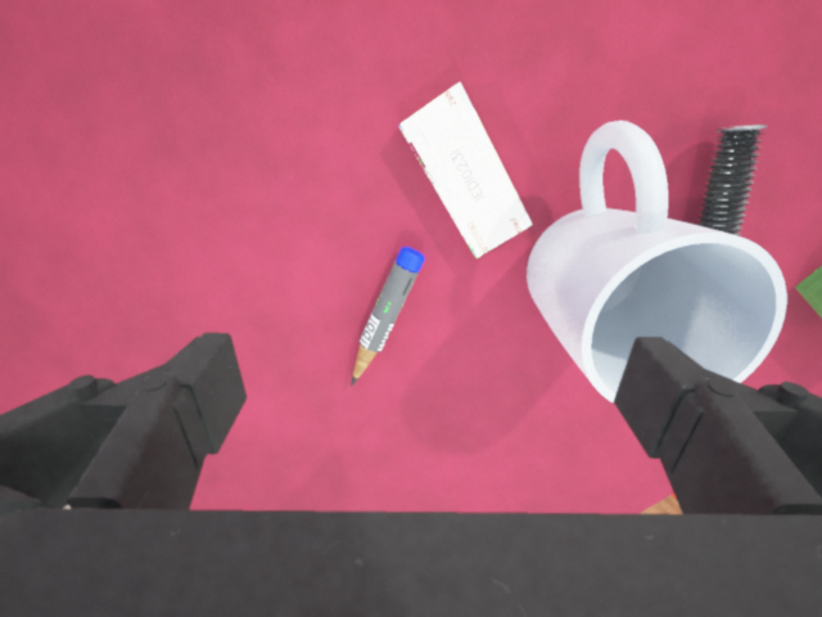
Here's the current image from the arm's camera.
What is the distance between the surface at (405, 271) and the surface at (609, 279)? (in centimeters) Approx. 10.4 cm
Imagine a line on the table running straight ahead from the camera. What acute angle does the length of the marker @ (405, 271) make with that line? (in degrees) Approx. 27°
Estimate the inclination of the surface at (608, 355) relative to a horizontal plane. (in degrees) Approx. 88°
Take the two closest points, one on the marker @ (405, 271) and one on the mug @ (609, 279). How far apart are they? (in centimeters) Approx. 6.0 cm
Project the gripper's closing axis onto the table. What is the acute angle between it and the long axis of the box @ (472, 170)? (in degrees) Approx. 57°
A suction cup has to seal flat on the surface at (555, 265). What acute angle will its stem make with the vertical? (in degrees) Approx. 87°
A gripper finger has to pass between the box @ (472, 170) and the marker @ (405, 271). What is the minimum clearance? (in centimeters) Approx. 2.4 cm
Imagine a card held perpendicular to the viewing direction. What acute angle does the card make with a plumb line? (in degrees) Approx. 67°
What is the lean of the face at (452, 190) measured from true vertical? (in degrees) Approx. 90°
